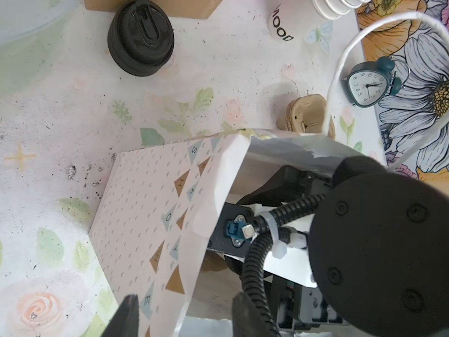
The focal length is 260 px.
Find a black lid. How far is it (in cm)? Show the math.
Position in the image: (140, 30)
Edges: (116, 62), (164, 14)
Size in pixels = sqrt((164 - 116)^2 + (62 - 14)^2) = 68 px
True size ≈ 9.2 cm
Depth = focal length * true size / size in pixels = 260 * 9.2 / 68 = 35.2 cm
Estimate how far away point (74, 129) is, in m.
0.343
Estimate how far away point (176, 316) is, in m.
0.114
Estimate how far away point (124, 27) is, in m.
0.336
